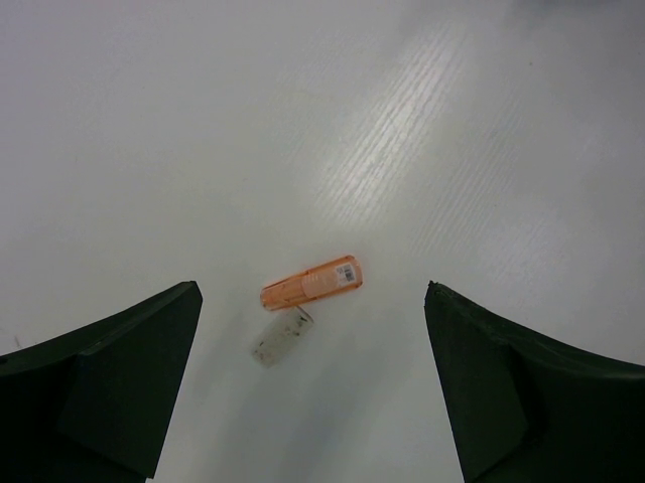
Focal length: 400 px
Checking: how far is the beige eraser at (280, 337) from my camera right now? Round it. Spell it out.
Thirty-two centimetres.
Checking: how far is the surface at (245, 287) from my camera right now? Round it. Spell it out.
Thirty-three centimetres.
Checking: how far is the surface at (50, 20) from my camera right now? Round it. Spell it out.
Thirty-three centimetres.
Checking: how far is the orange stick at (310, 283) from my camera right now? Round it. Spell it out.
Thirty-two centimetres.
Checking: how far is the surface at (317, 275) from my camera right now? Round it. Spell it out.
Thirty-two centimetres.
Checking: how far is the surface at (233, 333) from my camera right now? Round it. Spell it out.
Thirty-three centimetres.
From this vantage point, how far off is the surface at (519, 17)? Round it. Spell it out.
Thirty-two centimetres.
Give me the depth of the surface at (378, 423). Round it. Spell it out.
Thirty-three centimetres.
